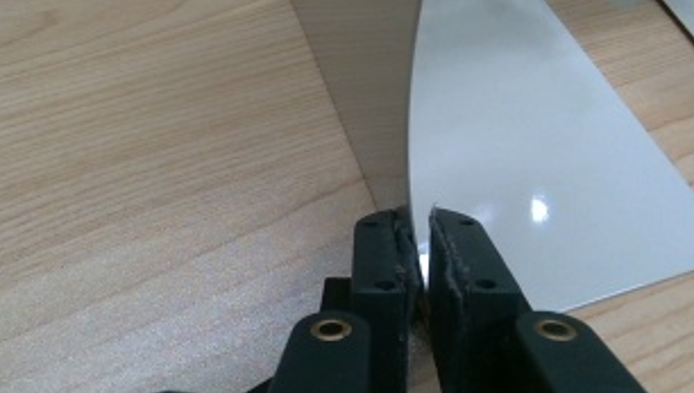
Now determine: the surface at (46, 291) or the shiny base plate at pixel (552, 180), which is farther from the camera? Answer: The shiny base plate at pixel (552, 180).
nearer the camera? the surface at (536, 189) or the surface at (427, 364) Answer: The surface at (427, 364).
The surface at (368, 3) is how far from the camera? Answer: 91 mm.
